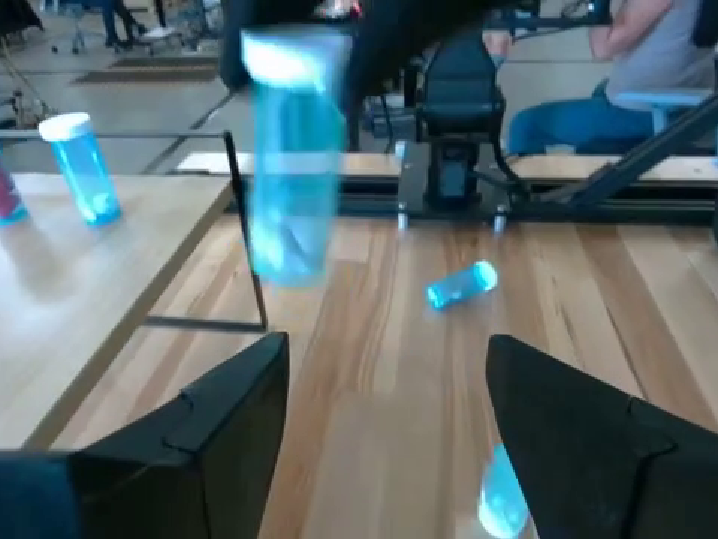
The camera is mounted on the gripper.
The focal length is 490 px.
Question: If you measured straight from the surface at x=442, y=271 to the surface at x=42, y=48 with a ruler, what would you get? Measure in cm. Digits only.
Answer: 625.1

Question: Tell me how far it is between the surface at x=47, y=333 and the surface at x=596, y=321. Measure in cm. Digits only.
Answer: 39.3

Question: In terms of distance from the camera, does the surface at x=47, y=333 exceed the surface at x=42, y=48?
Answer: nope

Question: Next: the surface at x=442, y=271 or the surface at x=371, y=505, which is closer to the camera?
Answer: surface at x=371, y=505

Question: What distance is the surface at x=596, y=321 from the camera at? Measure in cm. Digits only.
Answer: 41.0

